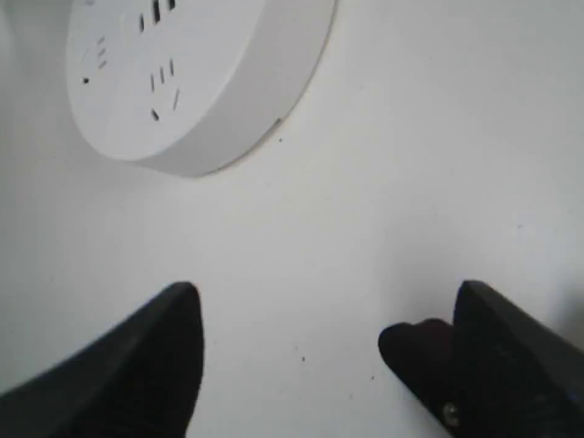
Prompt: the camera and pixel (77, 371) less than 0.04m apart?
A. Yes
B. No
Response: B.

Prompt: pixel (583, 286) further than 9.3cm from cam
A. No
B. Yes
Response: B.

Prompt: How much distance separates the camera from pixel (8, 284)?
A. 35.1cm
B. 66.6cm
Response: A.

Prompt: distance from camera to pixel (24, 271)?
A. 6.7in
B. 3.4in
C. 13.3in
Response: C.

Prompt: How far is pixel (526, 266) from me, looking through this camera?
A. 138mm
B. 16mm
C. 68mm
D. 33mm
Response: A.

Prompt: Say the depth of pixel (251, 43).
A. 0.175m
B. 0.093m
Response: A.

